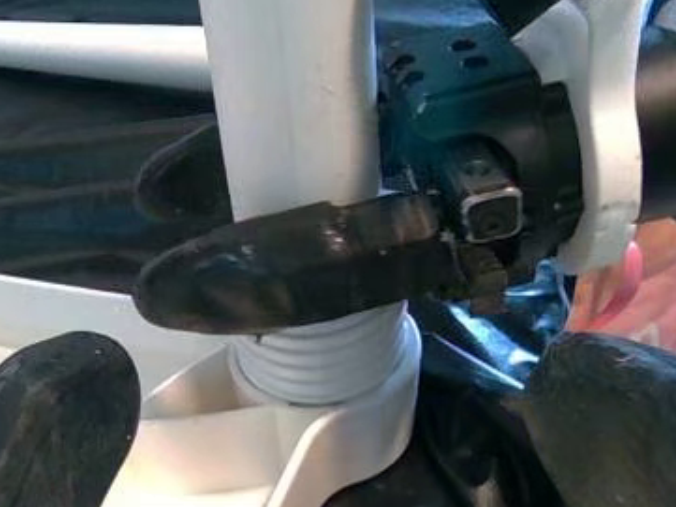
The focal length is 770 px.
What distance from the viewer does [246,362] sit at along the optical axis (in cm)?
20.2

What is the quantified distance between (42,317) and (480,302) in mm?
142

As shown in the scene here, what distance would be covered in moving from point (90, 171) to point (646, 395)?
1.085 ft

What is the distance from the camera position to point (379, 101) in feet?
0.618

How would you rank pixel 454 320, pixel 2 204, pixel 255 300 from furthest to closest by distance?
pixel 2 204 > pixel 454 320 > pixel 255 300

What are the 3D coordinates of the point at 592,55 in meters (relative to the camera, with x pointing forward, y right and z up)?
(0.164, 0.052, 0.041)

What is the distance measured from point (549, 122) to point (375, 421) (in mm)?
87

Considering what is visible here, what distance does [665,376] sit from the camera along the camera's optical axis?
0.079 metres

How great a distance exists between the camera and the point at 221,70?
0.170 meters

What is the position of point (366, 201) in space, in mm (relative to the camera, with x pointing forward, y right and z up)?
(174, 6, 12)

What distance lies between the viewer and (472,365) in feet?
0.756

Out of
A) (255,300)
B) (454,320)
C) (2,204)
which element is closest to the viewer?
(255,300)

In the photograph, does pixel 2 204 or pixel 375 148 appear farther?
pixel 2 204

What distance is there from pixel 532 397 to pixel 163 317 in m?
0.099

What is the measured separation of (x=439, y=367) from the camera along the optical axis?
0.748ft

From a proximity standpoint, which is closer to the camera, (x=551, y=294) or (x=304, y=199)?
(x=304, y=199)

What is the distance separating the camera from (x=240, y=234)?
169 millimetres

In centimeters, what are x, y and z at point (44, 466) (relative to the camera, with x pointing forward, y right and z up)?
(6.9, -2.8, -2.1)

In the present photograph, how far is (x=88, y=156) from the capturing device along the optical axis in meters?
0.380

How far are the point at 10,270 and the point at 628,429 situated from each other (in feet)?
0.909

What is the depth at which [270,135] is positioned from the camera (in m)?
0.172

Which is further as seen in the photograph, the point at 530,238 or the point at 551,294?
the point at 551,294

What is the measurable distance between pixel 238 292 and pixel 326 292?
0.020 meters
